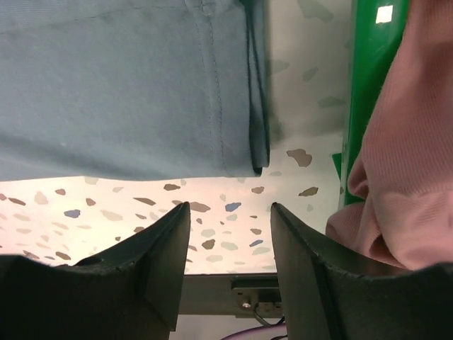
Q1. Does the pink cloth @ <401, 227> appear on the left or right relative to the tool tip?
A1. Right for the pink cloth @ <401, 227>.

